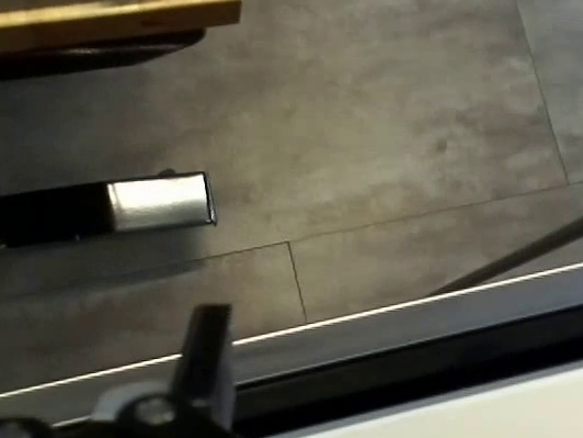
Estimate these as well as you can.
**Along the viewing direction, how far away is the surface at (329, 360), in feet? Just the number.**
1.2

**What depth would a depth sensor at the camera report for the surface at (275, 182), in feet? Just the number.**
4.0

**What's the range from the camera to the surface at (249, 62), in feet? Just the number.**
4.2

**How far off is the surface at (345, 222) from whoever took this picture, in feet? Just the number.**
4.0

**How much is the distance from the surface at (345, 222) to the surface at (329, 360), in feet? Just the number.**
2.9

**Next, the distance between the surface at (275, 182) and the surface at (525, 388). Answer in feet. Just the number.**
3.1

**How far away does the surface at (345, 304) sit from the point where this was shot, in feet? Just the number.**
3.9

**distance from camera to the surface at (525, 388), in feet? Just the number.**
1.0

